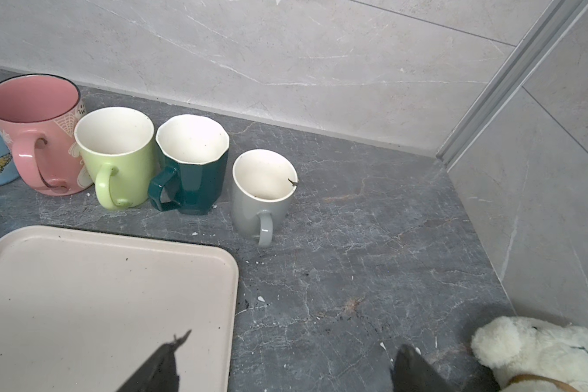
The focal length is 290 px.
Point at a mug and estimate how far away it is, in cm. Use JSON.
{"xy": [193, 140], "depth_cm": 37.5}
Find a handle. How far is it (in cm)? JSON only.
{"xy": [266, 222], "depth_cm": 33.5}
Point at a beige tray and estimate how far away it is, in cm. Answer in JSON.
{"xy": [68, 304], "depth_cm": 31.4}
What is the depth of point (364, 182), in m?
0.561
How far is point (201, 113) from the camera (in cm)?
56.1
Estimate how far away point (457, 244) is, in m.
0.519
